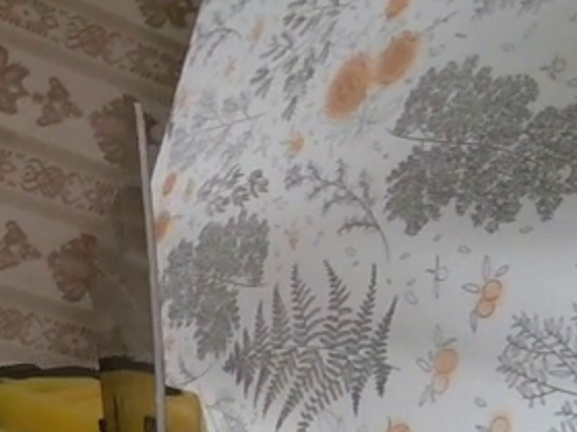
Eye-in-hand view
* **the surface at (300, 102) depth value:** 548mm
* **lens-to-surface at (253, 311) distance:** 514mm
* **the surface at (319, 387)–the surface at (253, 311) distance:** 93mm
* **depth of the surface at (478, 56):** 416mm
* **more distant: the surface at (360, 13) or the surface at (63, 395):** the surface at (360, 13)
